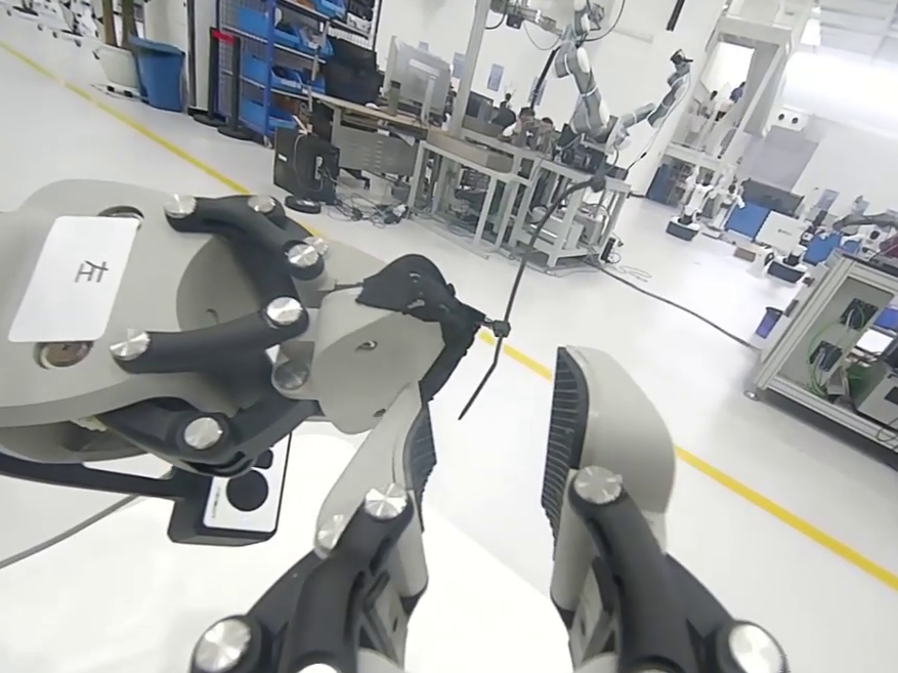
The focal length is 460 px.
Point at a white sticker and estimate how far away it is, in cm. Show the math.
Pixel: (76, 280)
Edges: (35, 268), (117, 293)
Size in the image = √((117 − 35)² + (293 − 268)²) = 86 px
Actual size ≈ 2.1 cm
Distance from the camera = focal length × actual size ÷ size in the image = 460 × 2.1 ÷ 86 = 11.2 cm
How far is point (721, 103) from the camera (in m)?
5.385
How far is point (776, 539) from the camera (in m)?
1.723
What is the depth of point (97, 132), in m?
3.237
